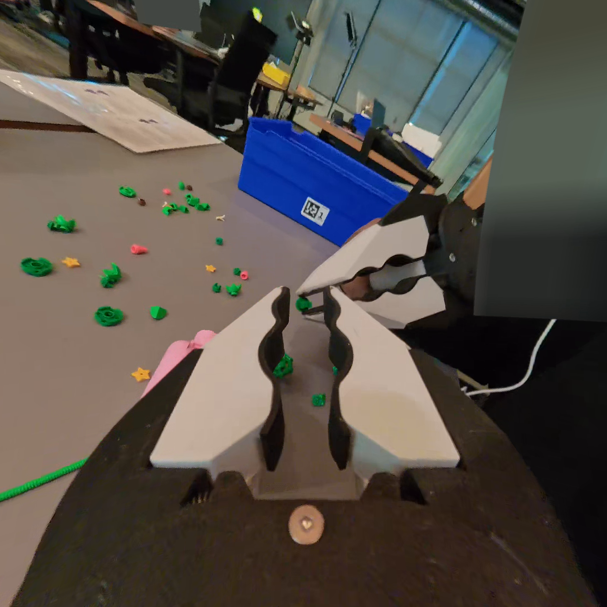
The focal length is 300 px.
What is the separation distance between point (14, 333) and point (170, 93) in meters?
2.310

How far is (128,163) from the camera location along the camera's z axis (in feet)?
1.337

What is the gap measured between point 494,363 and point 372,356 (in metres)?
0.357

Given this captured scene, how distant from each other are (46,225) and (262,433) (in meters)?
0.290

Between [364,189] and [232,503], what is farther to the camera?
[364,189]

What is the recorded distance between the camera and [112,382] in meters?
0.179

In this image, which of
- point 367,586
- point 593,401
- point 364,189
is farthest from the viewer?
point 364,189

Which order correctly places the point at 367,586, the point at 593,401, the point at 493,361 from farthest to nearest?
the point at 493,361
the point at 593,401
the point at 367,586

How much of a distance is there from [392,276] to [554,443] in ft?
0.565

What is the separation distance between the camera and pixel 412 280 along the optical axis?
19.0cm

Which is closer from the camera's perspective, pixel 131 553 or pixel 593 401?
pixel 131 553

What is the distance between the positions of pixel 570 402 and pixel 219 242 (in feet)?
1.180

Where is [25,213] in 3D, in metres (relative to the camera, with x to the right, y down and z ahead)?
(-0.227, -0.072, 0.257)

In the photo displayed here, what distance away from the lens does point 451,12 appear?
4991 mm

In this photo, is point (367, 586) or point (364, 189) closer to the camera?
point (367, 586)

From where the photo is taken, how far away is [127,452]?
6.4cm

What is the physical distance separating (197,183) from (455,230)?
380 millimetres

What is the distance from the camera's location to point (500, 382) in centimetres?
34.7

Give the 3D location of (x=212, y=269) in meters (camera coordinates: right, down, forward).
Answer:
(-0.090, -0.033, 0.304)

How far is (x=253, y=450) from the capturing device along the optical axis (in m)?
0.067

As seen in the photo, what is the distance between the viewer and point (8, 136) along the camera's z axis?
13.10 inches

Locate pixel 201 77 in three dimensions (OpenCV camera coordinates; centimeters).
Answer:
(-70.0, -156.0, 220.4)

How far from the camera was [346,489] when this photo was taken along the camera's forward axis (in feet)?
0.610
